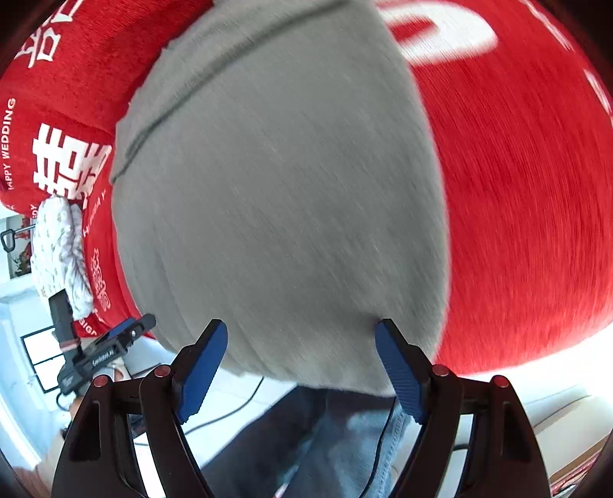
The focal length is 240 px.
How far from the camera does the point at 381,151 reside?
0.097 metres

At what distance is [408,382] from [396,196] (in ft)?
0.259

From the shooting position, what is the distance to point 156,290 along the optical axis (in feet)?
0.751

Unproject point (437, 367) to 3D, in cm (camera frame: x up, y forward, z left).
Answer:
(-4.0, 7.2, -5.1)

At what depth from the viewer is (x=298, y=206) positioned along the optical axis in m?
0.125

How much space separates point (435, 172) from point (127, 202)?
0.331 meters

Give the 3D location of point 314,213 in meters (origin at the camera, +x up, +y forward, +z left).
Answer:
(0.024, 0.121, -0.006)

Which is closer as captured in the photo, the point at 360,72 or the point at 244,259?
the point at 360,72

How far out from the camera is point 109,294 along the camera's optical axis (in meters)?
0.432

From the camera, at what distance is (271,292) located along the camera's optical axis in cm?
14.6

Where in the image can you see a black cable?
(378, 452)

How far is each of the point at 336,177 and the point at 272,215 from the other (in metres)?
0.043

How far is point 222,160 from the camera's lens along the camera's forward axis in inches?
5.75

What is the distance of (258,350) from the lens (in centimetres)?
16.8

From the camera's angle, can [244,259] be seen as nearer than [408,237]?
No

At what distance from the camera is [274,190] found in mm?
130

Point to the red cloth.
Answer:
[517, 192]

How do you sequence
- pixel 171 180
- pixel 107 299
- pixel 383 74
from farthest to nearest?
pixel 107 299
pixel 171 180
pixel 383 74

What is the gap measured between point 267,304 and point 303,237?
0.172 ft
